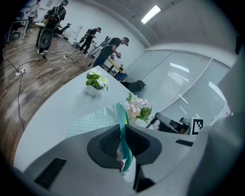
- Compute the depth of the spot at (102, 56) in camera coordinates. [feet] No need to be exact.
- 4 feet.
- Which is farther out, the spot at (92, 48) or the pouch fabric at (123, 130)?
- Farther: the spot at (92, 48)
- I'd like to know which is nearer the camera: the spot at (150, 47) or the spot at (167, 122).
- Pretty sure it's the spot at (167, 122).
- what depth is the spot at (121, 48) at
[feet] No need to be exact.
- Looks like 9 feet.
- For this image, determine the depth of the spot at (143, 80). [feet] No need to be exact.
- 5 feet or so.
